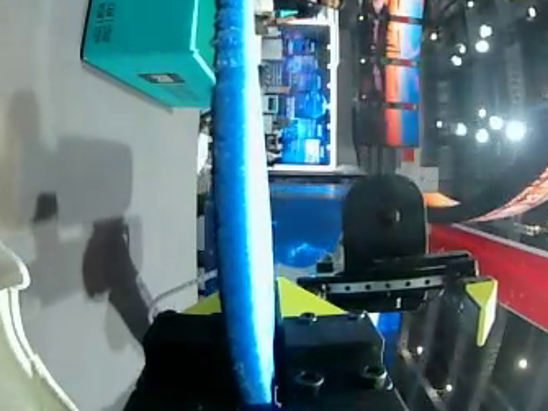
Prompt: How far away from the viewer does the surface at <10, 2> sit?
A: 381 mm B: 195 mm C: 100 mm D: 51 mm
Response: B

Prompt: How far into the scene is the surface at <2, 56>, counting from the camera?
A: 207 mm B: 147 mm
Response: A

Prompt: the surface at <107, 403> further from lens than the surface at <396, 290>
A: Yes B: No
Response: A

